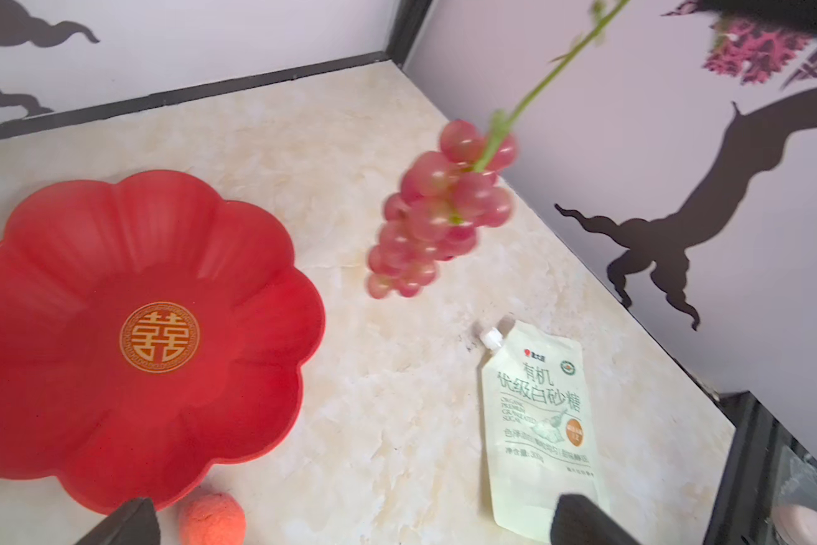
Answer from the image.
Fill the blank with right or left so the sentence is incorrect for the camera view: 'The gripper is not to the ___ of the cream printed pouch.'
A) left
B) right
A)
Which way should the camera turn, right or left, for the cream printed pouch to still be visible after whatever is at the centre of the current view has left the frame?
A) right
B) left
A)
